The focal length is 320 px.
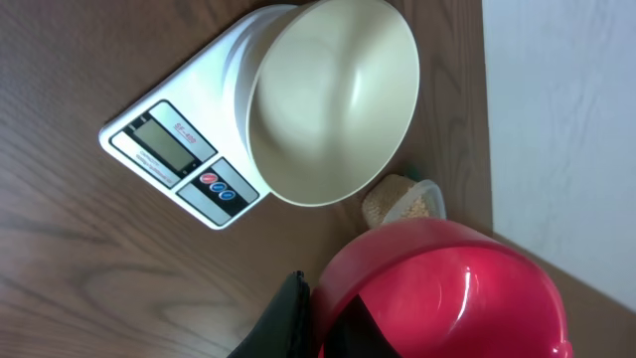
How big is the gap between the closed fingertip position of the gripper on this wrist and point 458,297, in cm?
5.5

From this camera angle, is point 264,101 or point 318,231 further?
point 318,231

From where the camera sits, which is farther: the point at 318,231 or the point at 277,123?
the point at 318,231

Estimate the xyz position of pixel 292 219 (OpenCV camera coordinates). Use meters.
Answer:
(-0.037, 0.052, 0.424)

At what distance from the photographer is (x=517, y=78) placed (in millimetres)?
494

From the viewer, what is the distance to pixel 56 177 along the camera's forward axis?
0.815 ft

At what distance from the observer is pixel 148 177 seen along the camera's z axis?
27.6 centimetres

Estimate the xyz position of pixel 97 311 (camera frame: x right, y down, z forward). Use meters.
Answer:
(-0.225, 0.133, 0.322)

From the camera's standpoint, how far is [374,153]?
31.8cm

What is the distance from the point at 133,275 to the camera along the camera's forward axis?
32.7cm

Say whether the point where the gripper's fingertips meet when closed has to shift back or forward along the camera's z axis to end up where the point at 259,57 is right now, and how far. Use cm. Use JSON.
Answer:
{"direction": "forward", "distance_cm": 10.4}

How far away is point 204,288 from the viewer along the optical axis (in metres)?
0.391

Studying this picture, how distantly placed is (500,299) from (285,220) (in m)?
0.327

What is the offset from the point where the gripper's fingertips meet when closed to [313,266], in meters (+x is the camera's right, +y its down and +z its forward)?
(-0.010, 0.100, 0.404)

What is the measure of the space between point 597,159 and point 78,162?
0.663m

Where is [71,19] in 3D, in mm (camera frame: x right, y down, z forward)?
(-166, -106, 213)

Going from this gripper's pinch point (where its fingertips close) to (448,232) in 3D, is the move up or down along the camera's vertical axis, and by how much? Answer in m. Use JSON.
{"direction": "up", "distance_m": 0.020}

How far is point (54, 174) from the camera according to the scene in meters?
0.247

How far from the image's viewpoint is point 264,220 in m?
0.396

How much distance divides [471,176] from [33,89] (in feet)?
2.295

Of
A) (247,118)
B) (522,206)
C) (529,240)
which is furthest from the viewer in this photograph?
(529,240)

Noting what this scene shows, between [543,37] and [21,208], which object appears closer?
[21,208]

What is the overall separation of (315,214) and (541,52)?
14.83 inches

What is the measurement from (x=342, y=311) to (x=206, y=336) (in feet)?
1.426

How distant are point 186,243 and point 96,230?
8.5 centimetres

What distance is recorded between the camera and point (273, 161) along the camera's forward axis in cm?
28.5

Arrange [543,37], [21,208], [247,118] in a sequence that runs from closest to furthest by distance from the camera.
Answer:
[247,118]
[21,208]
[543,37]
